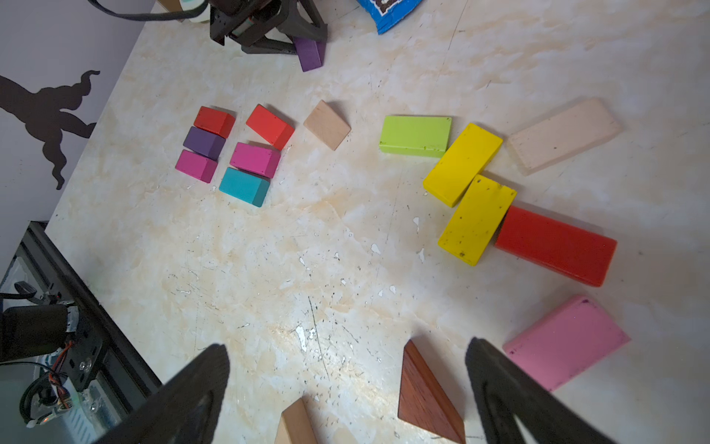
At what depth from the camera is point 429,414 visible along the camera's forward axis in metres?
0.16

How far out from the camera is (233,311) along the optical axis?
10.80 inches

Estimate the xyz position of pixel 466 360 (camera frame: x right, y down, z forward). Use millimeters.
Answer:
(48, 55, 100)

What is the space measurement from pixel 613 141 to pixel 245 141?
1.177ft

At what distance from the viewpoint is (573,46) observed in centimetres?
20.3

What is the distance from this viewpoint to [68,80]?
50.8cm

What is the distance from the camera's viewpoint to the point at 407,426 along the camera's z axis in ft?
0.62

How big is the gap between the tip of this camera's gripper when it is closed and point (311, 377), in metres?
0.16

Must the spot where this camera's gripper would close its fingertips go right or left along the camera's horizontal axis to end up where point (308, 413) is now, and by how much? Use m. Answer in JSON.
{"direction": "left", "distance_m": 0.033}

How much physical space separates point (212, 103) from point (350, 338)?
14.20 inches

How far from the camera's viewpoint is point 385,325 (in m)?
0.21

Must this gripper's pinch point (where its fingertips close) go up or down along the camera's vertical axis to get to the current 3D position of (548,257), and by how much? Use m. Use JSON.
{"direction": "up", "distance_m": 0.023}

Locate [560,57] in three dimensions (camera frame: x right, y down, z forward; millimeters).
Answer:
(177, -120, 205)

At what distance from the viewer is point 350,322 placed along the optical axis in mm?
223

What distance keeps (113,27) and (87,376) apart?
633 mm

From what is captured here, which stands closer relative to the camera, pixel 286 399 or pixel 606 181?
pixel 606 181

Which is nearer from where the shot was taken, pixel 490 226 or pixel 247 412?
pixel 490 226

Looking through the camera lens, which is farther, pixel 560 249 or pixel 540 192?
pixel 540 192

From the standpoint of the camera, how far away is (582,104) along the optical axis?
18.0 cm

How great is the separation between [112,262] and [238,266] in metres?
0.25

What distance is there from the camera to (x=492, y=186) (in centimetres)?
18.9

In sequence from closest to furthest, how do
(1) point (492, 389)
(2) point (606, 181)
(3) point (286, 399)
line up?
(1) point (492, 389) → (2) point (606, 181) → (3) point (286, 399)

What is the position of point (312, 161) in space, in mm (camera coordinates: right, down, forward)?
(-38, -54, 278)

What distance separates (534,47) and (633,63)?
6.6 centimetres

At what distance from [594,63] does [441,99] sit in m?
0.11

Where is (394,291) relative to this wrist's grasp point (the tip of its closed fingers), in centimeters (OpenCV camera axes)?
(4.1, 1.2, 11.9)

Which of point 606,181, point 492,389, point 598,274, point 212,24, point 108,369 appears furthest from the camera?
point 108,369
